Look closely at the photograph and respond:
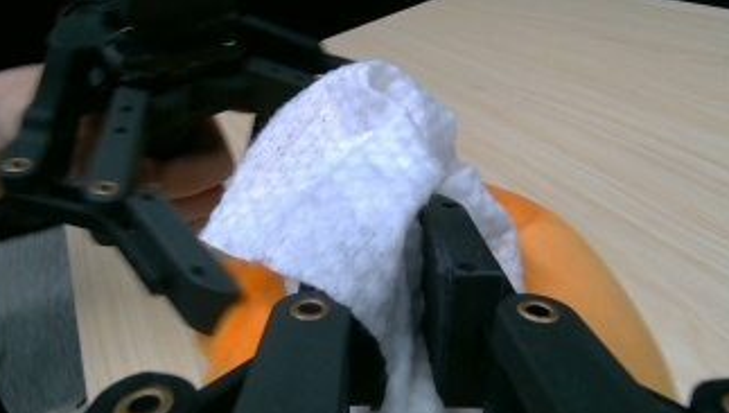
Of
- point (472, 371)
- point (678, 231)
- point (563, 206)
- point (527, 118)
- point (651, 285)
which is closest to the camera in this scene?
point (472, 371)

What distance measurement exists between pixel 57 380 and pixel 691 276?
48.80 inches

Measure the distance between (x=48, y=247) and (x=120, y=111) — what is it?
5.199ft

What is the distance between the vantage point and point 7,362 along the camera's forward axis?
44.60 inches

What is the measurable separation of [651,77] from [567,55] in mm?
77

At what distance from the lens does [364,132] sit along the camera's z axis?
87mm

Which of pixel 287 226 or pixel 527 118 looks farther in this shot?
pixel 527 118

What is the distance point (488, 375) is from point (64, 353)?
132.6 centimetres

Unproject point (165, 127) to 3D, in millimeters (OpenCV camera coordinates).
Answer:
(-71, -28, 172)

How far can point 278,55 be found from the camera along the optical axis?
20.5 cm

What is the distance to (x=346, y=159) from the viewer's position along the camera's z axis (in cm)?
8.5

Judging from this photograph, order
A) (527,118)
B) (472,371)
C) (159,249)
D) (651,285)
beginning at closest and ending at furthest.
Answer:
(472,371) → (159,249) → (651,285) → (527,118)

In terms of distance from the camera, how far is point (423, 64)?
480mm

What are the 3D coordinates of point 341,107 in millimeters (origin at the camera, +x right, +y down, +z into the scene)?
(-4, -18, 87)

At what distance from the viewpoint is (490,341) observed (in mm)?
74

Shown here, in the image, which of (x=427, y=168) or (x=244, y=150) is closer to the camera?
(x=427, y=168)

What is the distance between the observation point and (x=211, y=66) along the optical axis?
18.3cm

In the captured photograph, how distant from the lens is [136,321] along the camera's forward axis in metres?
0.272

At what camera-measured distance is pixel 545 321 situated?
0.068m

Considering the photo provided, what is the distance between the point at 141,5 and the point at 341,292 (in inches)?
5.43

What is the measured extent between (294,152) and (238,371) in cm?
3.8

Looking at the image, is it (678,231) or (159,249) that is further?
(678,231)

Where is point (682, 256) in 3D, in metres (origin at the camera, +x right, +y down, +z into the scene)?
(0.160, 0.025, 0.253)
